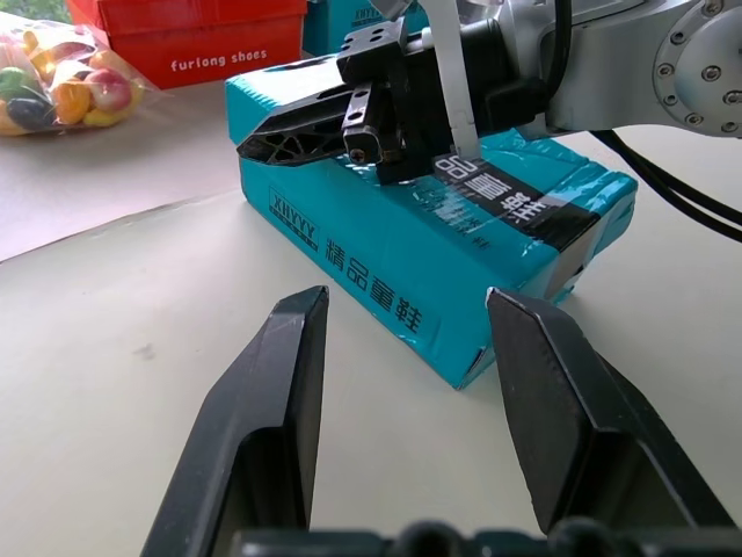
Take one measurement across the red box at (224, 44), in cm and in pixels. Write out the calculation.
Actual size: about 19.5 cm
Opposite edges: (109, 44), (300, 44)
Size in pixels = 300 - 109 = 191 px
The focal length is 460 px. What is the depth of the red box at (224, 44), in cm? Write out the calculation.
Distance = focal length * actual size / size in pixels = 460 * 19.5 / 191 = 47.0 cm
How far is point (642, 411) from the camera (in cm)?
6.5
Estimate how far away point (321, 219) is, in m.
0.266
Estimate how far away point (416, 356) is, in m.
0.243
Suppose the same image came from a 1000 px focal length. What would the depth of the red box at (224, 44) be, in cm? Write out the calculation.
Distance = focal length * actual size / size in pixels = 1000 * 19.5 / 191 = 102.1 cm
